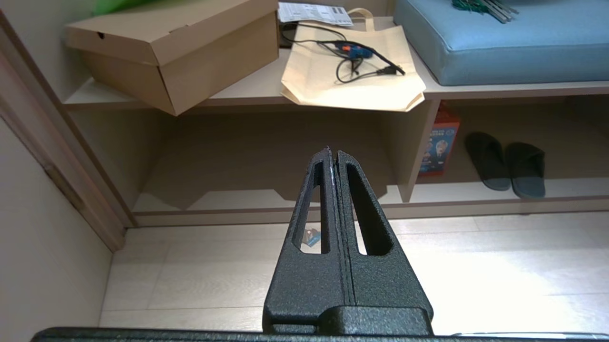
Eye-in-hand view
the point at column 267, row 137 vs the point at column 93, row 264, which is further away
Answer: the point at column 267, row 137
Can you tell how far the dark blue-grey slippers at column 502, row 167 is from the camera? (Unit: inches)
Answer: approximately 38.3in
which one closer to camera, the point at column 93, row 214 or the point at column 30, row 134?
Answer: the point at column 30, row 134
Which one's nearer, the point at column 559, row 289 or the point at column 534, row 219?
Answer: the point at column 559, row 289
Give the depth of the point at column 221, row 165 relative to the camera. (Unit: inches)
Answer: approximately 40.4in
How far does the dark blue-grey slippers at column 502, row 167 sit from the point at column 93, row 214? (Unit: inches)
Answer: approximately 46.8in
